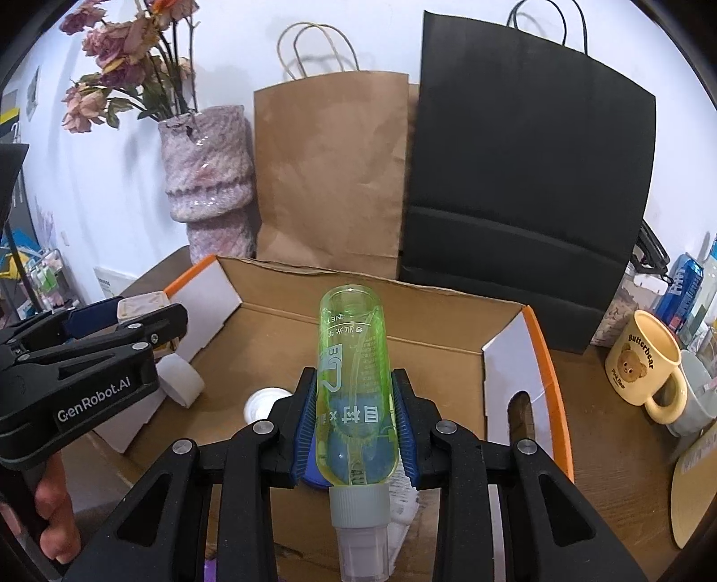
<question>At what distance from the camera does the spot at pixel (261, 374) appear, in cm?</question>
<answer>Around 23.3 centimeters.</answer>
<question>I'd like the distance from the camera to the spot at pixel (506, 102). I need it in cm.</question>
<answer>Roughly 15.7 centimeters from the viewpoint.</answer>
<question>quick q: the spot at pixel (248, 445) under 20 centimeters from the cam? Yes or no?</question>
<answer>Yes</answer>
